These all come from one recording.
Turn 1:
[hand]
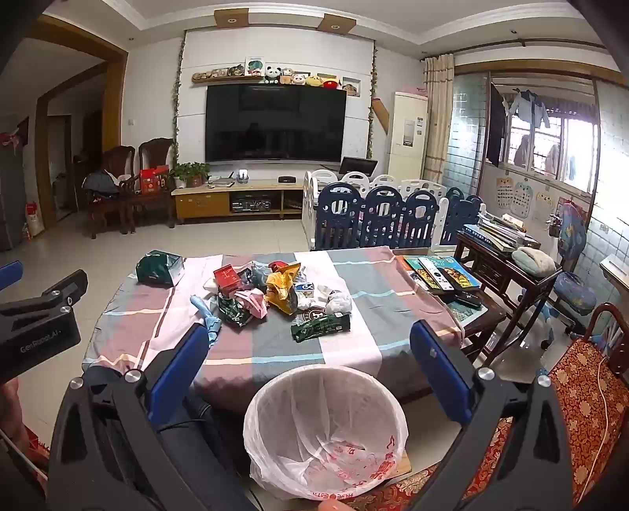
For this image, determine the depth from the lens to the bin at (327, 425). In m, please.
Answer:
About 0.48 m.
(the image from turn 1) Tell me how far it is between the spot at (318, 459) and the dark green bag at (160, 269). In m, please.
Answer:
About 0.70 m.
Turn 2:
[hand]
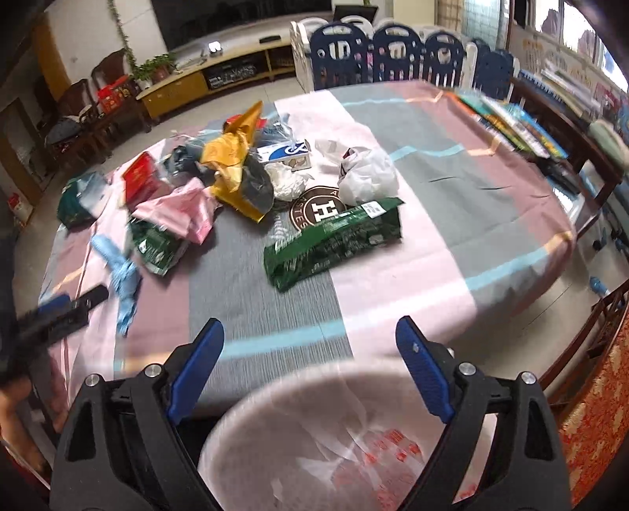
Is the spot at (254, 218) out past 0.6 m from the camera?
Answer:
Nope.
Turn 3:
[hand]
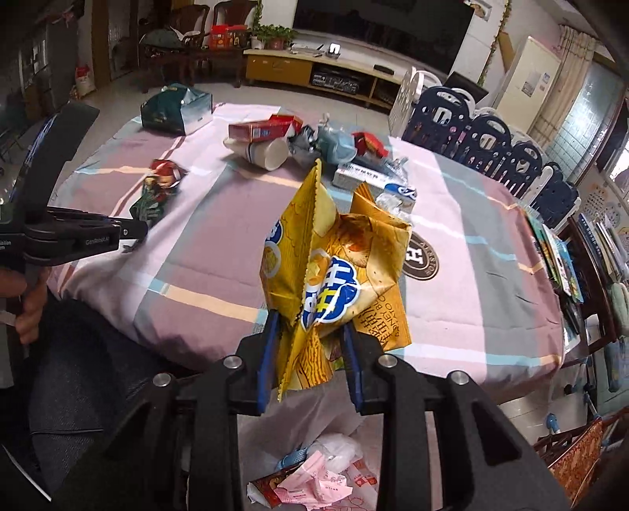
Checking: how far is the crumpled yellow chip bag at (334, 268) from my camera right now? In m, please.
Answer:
About 0.11 m.
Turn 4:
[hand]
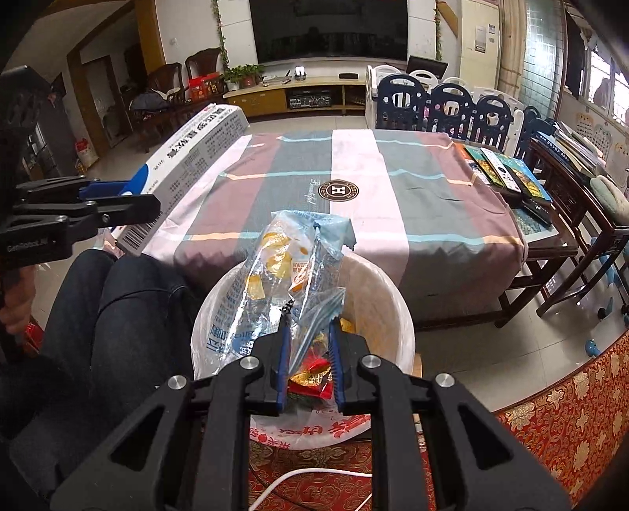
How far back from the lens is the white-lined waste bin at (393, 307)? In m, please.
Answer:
About 0.29 m.
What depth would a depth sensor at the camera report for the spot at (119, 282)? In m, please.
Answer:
About 0.29 m.
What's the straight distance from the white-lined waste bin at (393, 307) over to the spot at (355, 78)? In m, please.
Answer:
About 2.62 m.
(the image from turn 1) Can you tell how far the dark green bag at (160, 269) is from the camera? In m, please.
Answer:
About 0.65 m.
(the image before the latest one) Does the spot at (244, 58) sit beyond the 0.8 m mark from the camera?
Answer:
Yep.
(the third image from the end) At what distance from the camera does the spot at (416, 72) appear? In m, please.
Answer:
About 1.15 m.
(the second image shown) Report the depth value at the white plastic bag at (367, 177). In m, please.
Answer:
About 0.23 m.
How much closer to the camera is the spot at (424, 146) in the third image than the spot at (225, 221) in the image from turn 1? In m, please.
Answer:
1.24 m.
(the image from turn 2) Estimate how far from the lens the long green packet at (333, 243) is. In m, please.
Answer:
About 0.22 m.
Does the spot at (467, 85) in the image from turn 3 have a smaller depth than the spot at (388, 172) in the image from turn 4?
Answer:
Nope.
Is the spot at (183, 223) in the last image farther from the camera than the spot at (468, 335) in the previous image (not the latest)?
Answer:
Yep.
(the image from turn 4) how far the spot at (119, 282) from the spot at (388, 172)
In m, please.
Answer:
About 0.58 m.
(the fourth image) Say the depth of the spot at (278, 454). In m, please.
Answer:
About 0.25 m.
